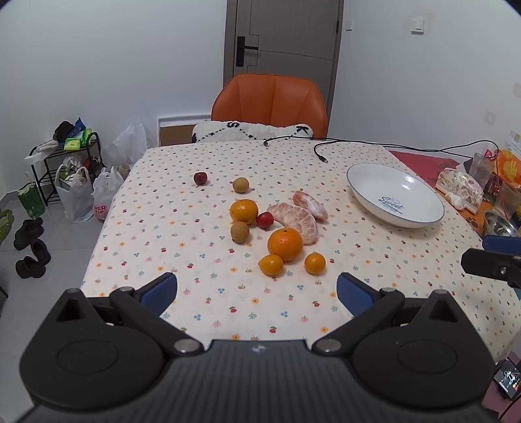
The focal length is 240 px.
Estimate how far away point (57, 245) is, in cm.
119.9
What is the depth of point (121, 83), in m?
1.335
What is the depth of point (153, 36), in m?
1.197
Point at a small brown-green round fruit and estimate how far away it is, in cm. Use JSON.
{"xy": [239, 231], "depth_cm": 30.6}
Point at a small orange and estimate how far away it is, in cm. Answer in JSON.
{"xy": [285, 243], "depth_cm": 27.9}
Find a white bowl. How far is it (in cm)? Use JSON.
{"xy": [393, 196], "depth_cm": 43.3}
